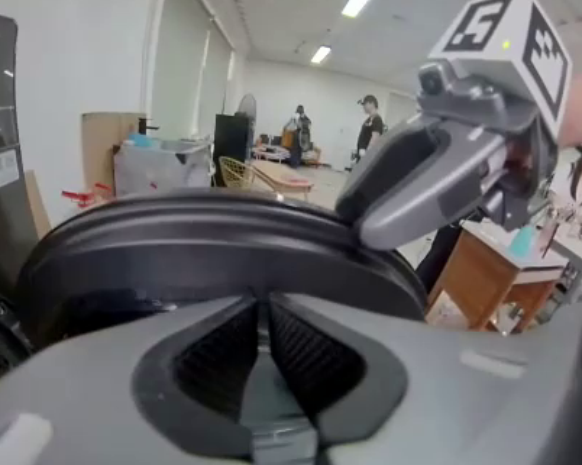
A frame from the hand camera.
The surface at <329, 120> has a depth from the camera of 4.85 m.
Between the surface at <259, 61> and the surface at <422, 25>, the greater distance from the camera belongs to the surface at <259, 61>.
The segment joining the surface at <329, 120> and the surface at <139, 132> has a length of 4.66 m.
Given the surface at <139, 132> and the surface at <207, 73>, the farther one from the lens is the surface at <207, 73>.
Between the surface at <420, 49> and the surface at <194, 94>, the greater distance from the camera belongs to the surface at <420, 49>.
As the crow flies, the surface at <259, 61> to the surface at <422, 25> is 3.61 m.
